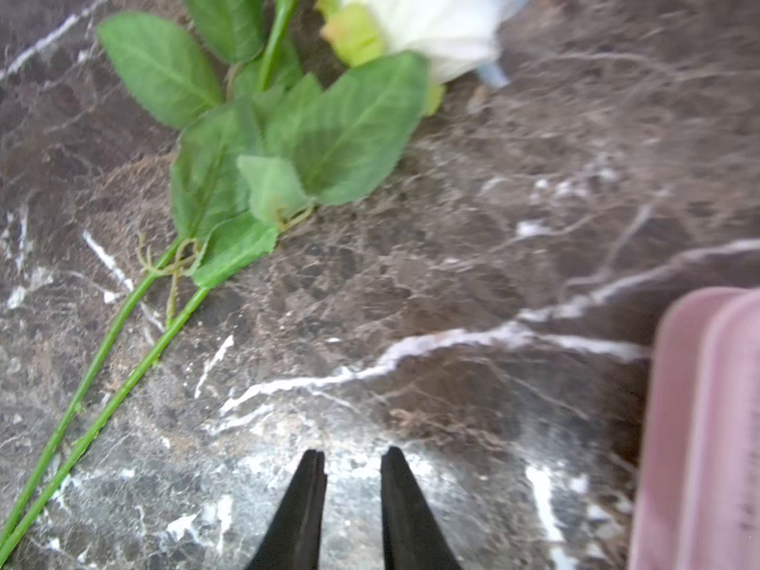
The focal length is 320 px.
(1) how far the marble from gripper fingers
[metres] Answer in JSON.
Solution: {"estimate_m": 0.069}
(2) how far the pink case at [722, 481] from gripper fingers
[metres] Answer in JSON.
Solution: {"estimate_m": 0.106}
